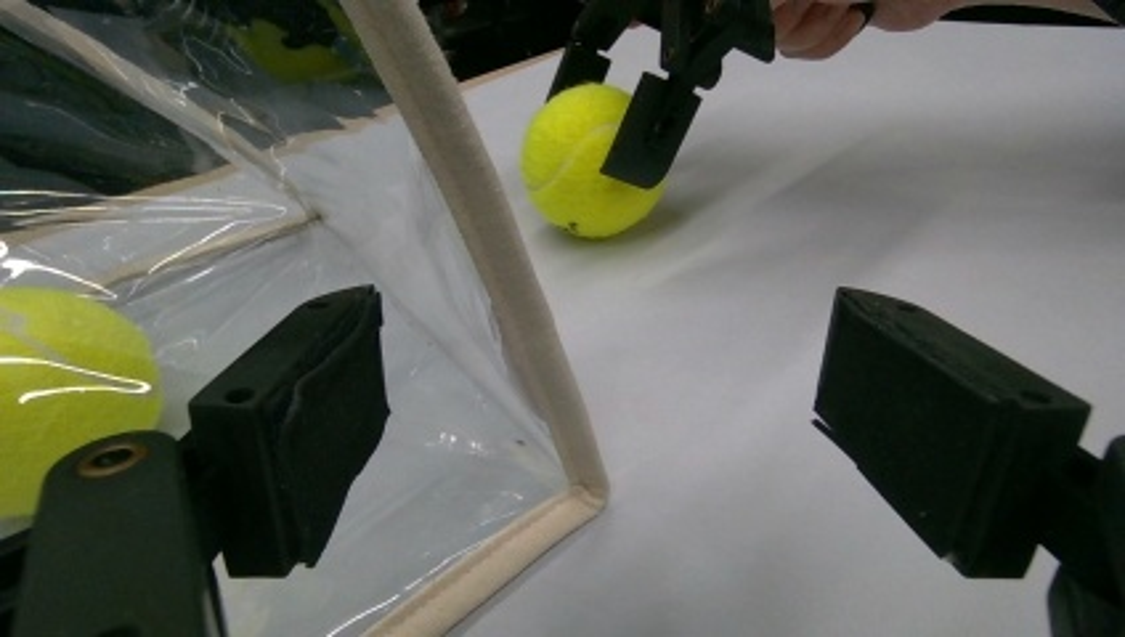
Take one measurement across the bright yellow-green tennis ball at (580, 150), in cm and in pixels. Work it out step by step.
Physical span ≈ 6.5 cm
Endpoints: (558, 92), (612, 234)
Span in pixels = √((612 - 558)² + (234 - 92)²) = 152 px
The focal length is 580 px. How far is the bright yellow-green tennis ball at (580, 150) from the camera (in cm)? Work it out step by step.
Distance from the camera = focal length · physical span / span in pixels = 580 · 6.5 / 152 = 24.8 cm
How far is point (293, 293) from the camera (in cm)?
26.4
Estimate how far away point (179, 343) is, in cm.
24.2
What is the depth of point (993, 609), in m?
0.130
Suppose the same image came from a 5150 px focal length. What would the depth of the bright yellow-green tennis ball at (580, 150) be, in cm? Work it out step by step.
Distance from the camera = focal length · physical span / span in pixels = 5150 · 6.5 / 152 = 220.2 cm
